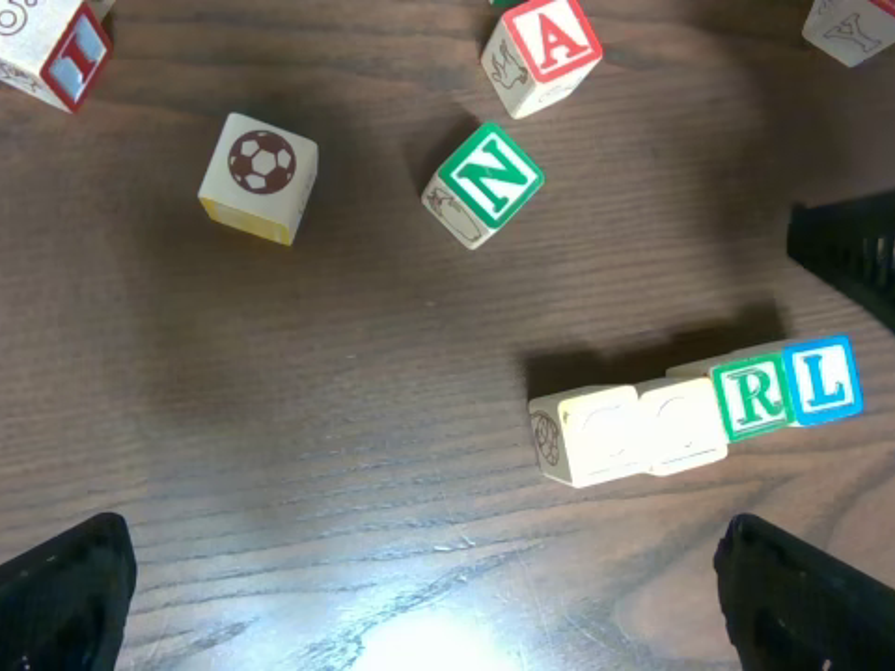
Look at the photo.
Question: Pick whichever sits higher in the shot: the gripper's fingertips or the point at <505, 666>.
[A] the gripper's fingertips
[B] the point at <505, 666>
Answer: A

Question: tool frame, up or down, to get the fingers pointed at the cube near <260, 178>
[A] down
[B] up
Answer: B

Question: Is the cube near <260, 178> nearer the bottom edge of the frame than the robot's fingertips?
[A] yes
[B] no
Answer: B

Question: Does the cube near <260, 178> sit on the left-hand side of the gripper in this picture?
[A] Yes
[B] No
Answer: A

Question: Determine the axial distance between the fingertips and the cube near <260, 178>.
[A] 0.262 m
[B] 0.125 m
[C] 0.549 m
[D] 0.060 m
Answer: B

